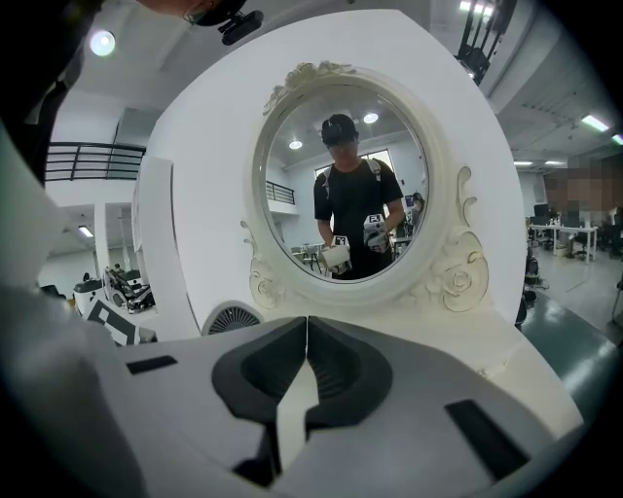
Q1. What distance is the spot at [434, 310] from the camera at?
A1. ~25.6cm

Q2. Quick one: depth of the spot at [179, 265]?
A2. ~85.9cm

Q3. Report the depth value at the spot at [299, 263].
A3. ~41.5cm

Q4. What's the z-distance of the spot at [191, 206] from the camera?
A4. ~64.6cm

